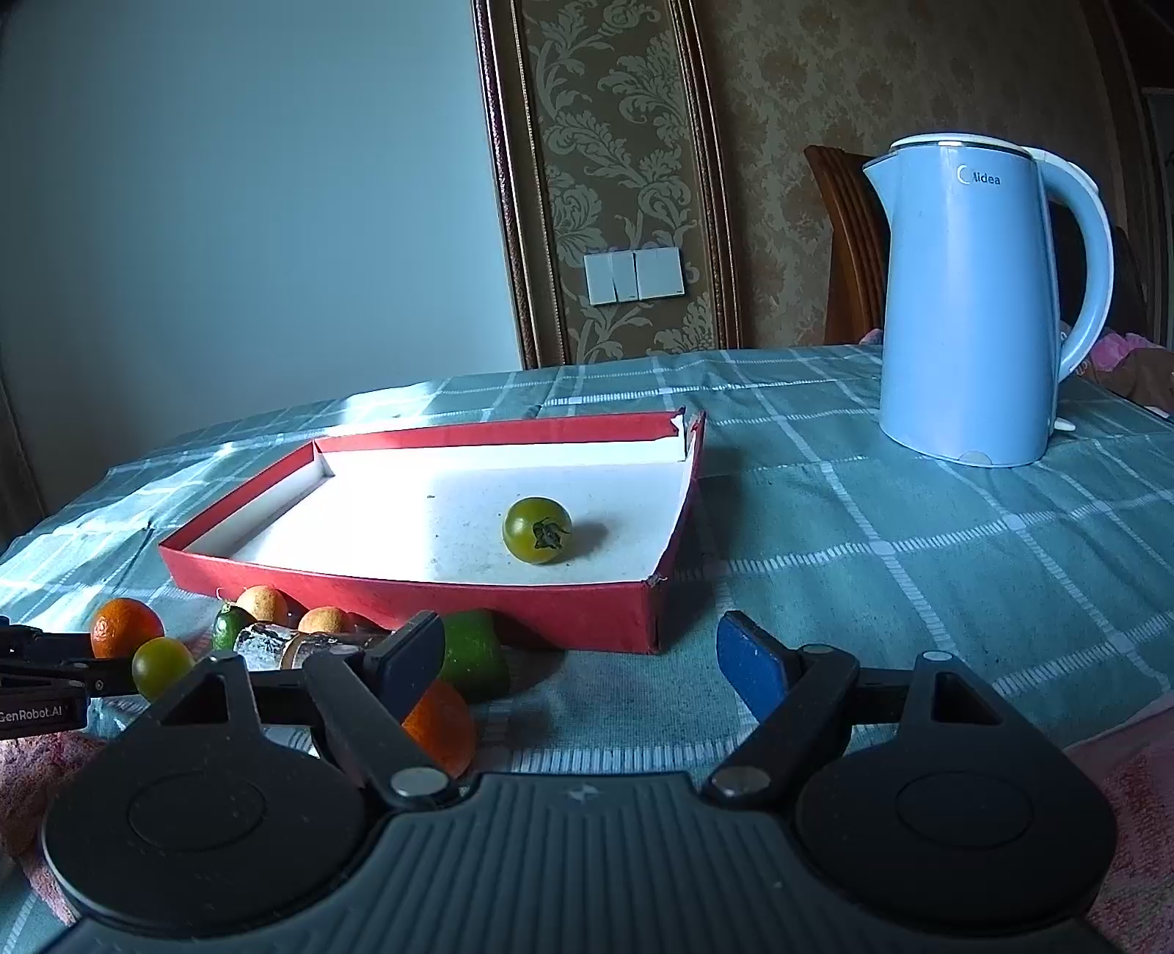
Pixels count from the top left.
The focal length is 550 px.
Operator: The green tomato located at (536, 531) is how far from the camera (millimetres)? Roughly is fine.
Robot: 262
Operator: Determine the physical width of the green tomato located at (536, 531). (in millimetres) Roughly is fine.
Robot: 34
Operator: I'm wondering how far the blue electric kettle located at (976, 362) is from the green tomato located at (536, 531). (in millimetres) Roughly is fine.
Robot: 307
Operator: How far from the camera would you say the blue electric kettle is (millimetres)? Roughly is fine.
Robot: 292
